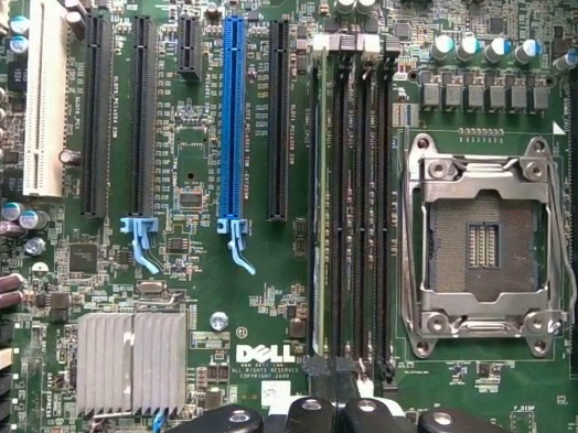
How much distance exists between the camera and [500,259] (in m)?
0.20

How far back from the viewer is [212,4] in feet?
0.66

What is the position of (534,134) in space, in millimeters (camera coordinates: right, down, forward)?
(118, -39, 201)

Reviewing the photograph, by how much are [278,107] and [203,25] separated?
54mm

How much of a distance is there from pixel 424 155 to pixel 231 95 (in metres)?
0.09

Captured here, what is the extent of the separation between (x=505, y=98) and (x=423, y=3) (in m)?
0.06

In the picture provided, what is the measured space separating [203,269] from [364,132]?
9.7 centimetres

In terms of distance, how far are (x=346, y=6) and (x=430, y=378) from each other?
0.18 meters

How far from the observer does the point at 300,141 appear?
202mm

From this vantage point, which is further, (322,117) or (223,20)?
(223,20)

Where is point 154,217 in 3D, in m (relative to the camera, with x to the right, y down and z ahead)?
(-0.061, 0.000, 0.201)

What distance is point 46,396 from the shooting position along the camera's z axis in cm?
19.9

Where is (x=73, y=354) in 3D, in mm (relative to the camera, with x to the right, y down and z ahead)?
(-97, 62, 200)

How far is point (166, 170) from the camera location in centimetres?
20.2

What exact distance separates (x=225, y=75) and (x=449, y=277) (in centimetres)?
13.7

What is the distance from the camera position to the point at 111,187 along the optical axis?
7.91 inches

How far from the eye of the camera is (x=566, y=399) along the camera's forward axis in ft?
0.65

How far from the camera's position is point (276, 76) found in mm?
195

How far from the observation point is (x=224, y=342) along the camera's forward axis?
0.20 meters
